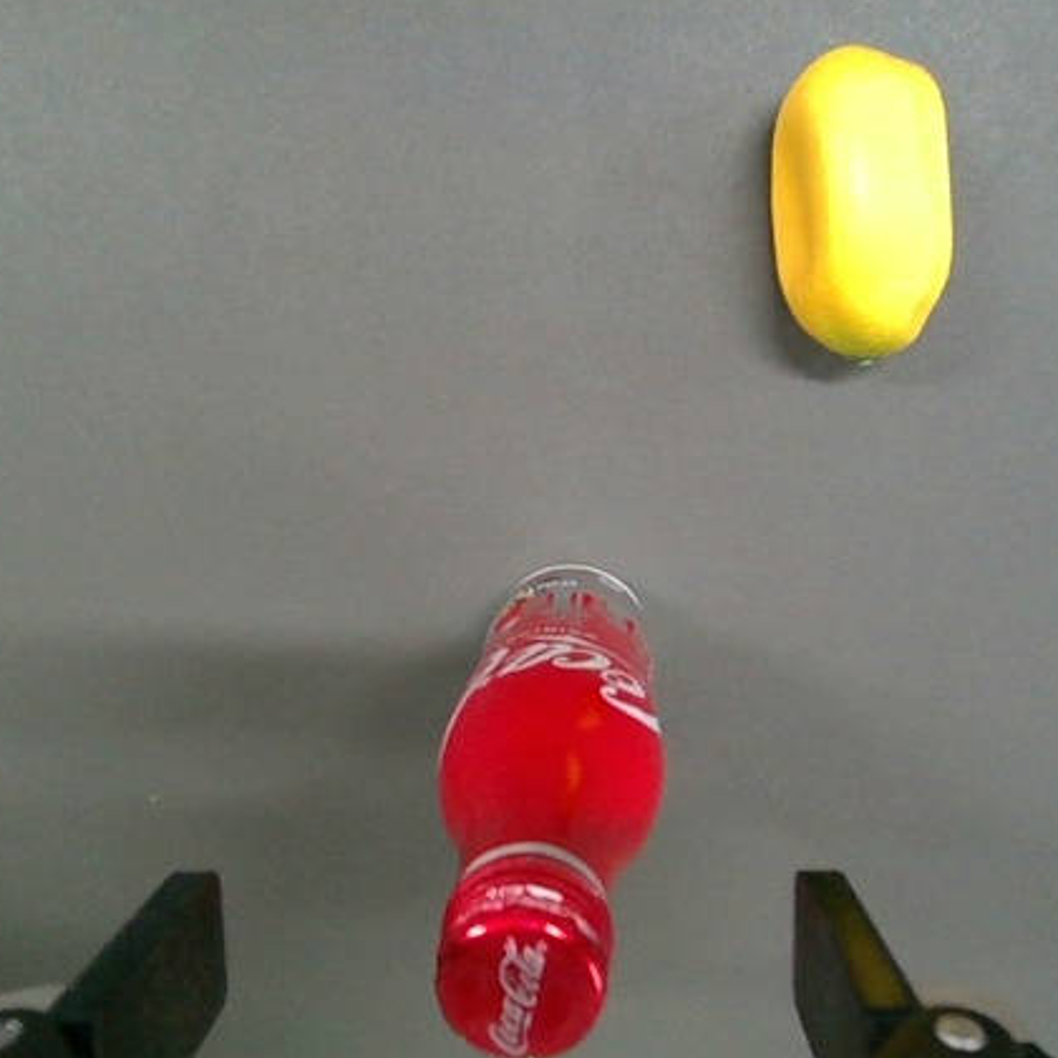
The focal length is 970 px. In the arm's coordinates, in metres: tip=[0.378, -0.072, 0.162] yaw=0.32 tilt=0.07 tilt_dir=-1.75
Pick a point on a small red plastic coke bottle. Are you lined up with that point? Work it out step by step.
Small red plastic coke bottle: pixel (555, 746)
Where the gripper would land: (498, 890)
Error right in the image ~ 0.008 m
Error up in the image ~ 0.008 m
Image right, in the arm's axes = (cos(yaw), sin(yaw)) = (cos(0.32), sin(0.32)) = (0.949, 0.315)
Image up, in the arm's axes = (-sin(yaw), cos(yaw)) = (-0.315, 0.949)
Move = error right * image right + error up * image up = 0.008 * (0.949, 0.315) + 0.008 * (-0.315, 0.949) = (0.005, 0.010) m
Goal = tip + move = (0.378, -0.072) + (0.005, 0.010) = (0.383, -0.062) m
Length of the move = sqrt(0.005**2 + 0.010**2) = 0.011 m
Lined up (within 0.02 m)? 0.011 < 0.02, so yes
